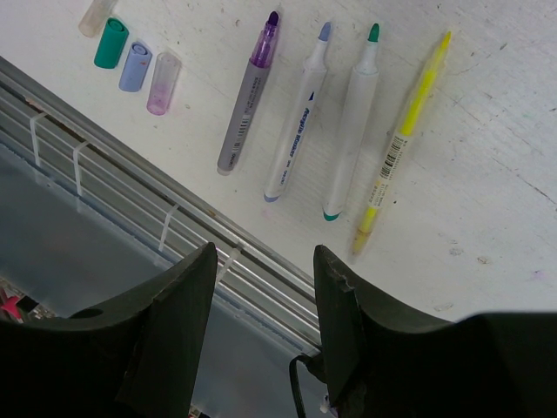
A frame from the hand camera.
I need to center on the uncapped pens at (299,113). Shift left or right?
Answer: right
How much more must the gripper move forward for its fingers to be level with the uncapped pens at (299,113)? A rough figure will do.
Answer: 7 centimetres
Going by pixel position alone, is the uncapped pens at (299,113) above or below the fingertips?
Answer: above
